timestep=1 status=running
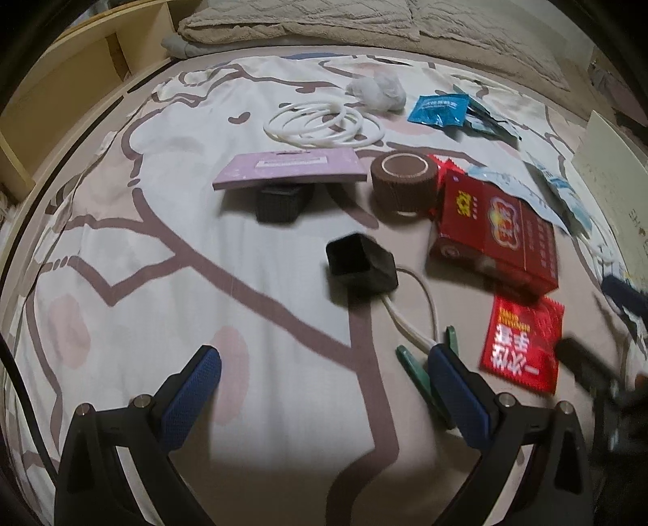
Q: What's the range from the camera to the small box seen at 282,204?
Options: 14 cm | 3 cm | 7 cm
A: 14 cm
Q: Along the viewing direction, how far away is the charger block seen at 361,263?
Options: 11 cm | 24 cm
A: 11 cm
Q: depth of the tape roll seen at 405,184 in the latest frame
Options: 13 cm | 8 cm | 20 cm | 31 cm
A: 13 cm
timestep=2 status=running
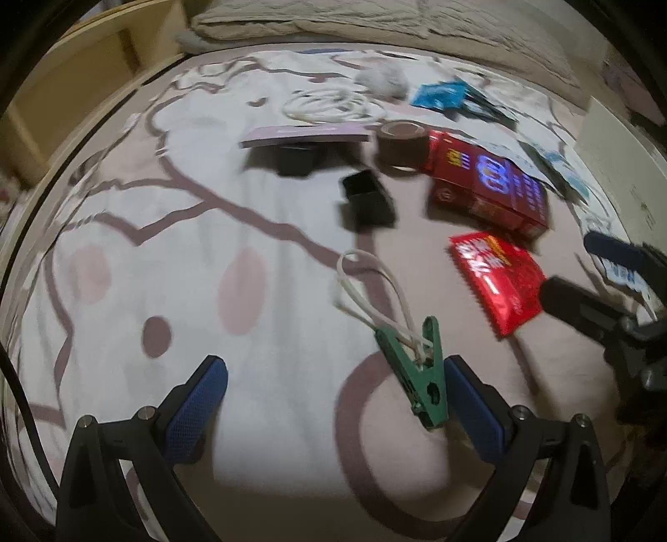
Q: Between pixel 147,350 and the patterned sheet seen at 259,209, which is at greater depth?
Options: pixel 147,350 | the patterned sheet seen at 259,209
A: the patterned sheet seen at 259,209
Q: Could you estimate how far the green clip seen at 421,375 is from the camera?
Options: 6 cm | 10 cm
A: 10 cm
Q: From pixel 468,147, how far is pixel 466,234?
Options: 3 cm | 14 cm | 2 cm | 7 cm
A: 7 cm
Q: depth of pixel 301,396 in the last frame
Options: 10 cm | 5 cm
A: 10 cm
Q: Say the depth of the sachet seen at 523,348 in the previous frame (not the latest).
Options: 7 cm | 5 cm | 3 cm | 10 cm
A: 10 cm
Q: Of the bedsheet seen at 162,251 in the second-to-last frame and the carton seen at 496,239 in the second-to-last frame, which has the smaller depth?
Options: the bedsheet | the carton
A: the carton
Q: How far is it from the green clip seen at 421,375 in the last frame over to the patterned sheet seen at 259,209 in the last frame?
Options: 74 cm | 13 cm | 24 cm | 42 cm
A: 13 cm
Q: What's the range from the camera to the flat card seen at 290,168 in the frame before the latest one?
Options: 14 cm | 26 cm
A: 14 cm
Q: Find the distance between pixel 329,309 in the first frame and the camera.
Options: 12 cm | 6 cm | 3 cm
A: 12 cm
